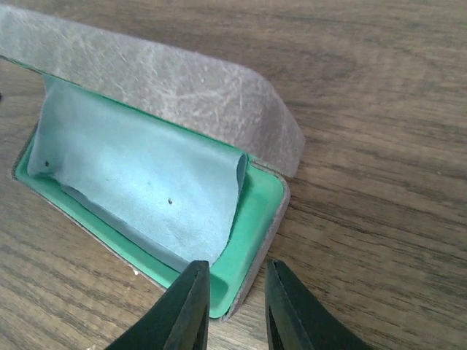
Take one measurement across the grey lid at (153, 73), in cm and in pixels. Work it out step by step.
True span ~ 1.6 cm
Edge pixels: (139, 108), (165, 45)
Span in pixels = sqrt((165 - 139)**2 + (108 - 45)**2) = 68 px
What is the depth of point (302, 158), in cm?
13.3
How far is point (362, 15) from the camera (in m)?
0.140
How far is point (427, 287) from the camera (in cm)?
10.6
